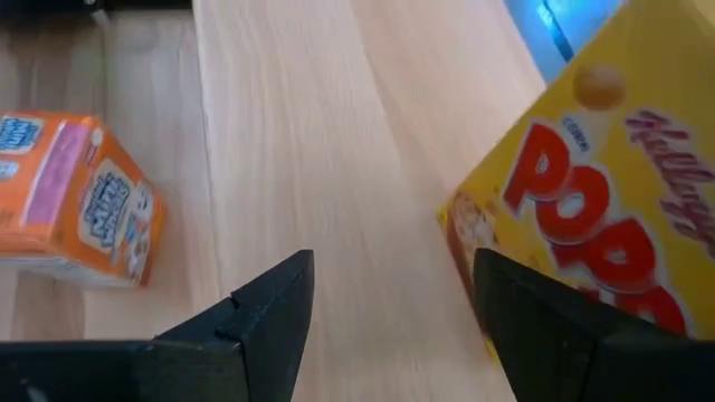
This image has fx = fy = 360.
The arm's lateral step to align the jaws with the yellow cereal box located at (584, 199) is 4.8 cm to the right.
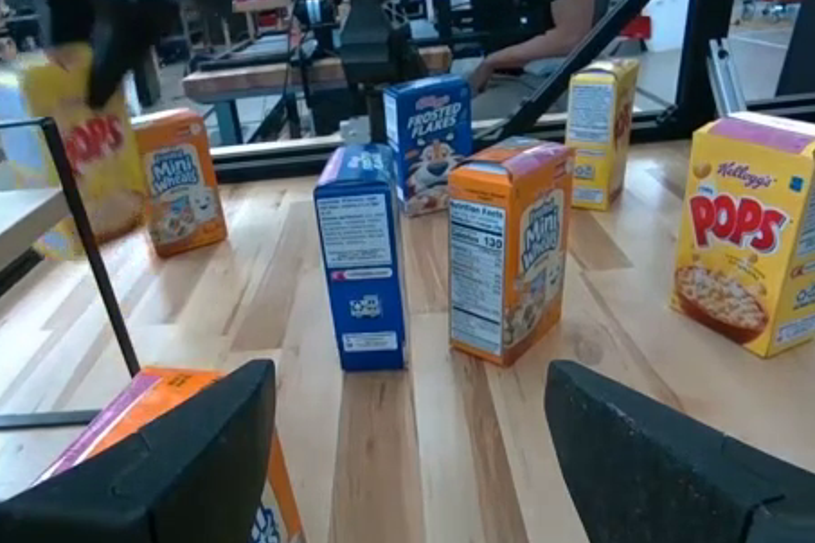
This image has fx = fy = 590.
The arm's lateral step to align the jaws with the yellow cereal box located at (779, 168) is 20.4 cm to the right.
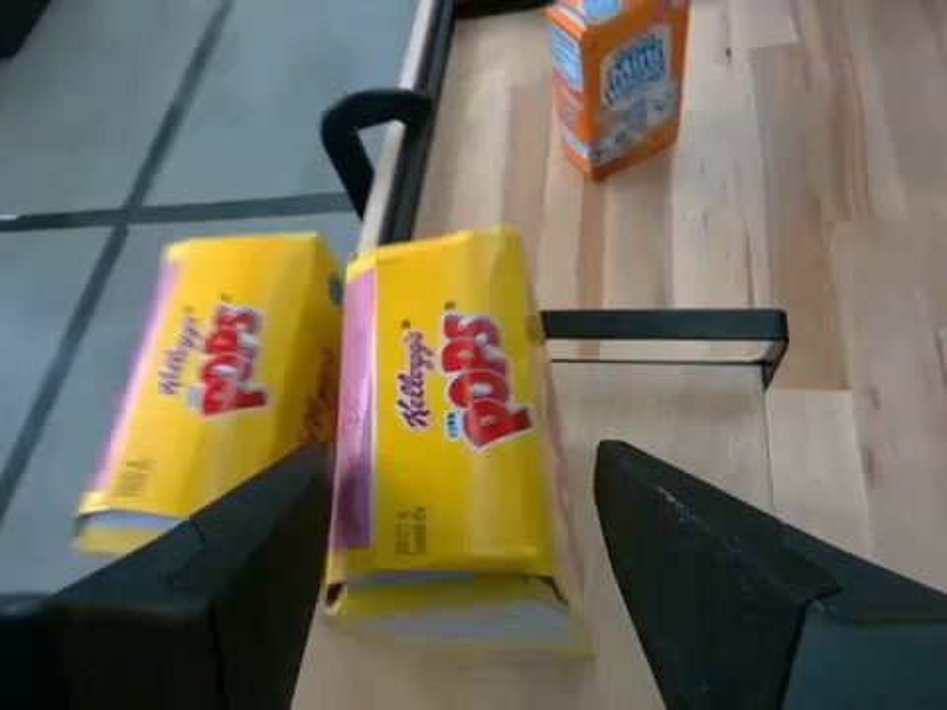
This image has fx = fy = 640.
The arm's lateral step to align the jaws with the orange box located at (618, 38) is 11.1 cm to the right.
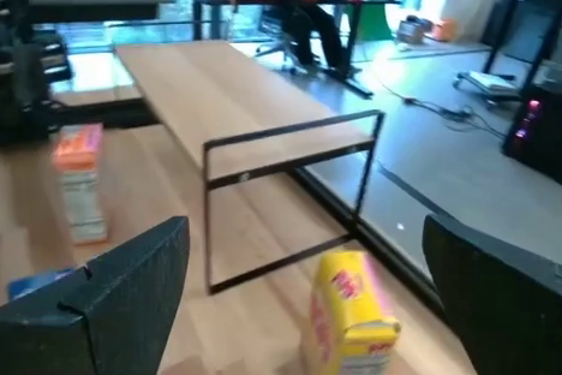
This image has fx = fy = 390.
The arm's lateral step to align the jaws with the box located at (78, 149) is 21.8 cm to the left.
